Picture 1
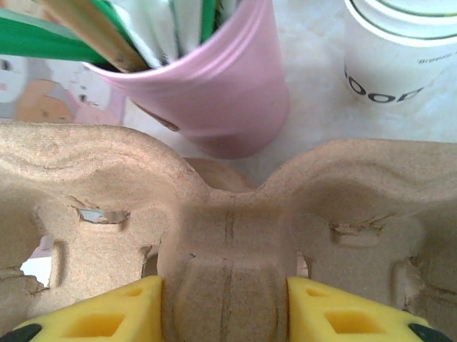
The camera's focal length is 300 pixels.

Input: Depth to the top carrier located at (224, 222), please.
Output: Looking through the camera, the top carrier located at (224, 222) is about 8.7 centimetres away.
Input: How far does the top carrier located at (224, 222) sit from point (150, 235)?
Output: The Euclidean distance from point (150, 235) to the top carrier located at (224, 222) measures 4.6 centimetres.
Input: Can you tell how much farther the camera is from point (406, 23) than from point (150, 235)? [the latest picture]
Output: Seen from the camera, point (406, 23) lies further off than point (150, 235) by about 2.6 centimetres.
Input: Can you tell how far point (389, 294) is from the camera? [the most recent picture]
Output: Point (389, 294) sits 11.9 centimetres from the camera.
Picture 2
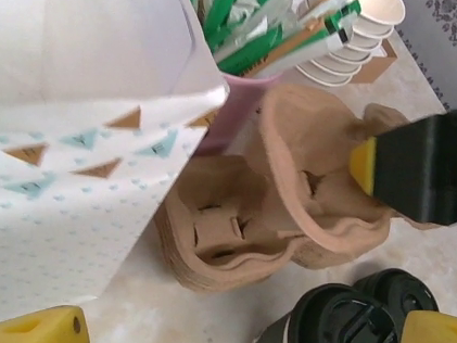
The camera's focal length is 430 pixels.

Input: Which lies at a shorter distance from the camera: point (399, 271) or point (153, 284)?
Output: Of point (399, 271) and point (153, 284), the one in front from the camera's view is point (153, 284).
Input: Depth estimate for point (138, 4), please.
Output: In camera coordinates, point (138, 4) has a depth of 19.5 centimetres.
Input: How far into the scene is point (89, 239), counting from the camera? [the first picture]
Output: Point (89, 239) appears at a camera distance of 12.2 centimetres.
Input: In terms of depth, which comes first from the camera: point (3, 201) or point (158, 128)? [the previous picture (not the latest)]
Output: Weighing point (3, 201) against point (158, 128) for camera distance, the nearer is point (3, 201).
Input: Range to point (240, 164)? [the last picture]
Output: Point (240, 164) appears at a camera distance of 36.8 centimetres.
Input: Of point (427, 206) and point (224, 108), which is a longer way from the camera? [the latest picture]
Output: For point (427, 206) versus point (224, 108), the deeper object is point (224, 108).
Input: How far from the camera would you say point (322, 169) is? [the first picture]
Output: Point (322, 169) appears at a camera distance of 8.6 centimetres.
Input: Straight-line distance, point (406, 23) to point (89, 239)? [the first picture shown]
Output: Measured in 3D, the distance from point (406, 23) to point (89, 239) is 17.5 centimetres.
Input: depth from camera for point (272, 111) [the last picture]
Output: The camera is separated from point (272, 111) by 23.7 centimetres.
